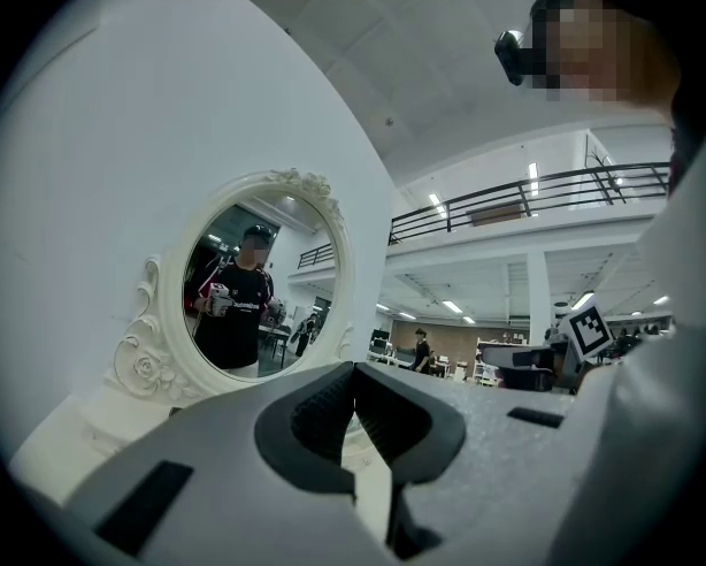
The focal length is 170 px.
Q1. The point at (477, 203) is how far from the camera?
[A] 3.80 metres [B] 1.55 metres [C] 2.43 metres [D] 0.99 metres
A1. C

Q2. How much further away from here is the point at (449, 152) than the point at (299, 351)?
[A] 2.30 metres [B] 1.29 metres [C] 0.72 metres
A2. A

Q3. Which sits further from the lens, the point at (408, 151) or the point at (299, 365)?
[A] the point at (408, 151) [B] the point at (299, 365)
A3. A

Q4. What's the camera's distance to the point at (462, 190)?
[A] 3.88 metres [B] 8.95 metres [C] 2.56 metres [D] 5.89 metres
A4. A

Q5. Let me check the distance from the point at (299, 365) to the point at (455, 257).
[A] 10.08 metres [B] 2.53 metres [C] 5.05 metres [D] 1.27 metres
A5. B

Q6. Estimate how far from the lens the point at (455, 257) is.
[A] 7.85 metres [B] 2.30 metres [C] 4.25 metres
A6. B

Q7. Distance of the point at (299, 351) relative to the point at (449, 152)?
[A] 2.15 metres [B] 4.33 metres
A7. B

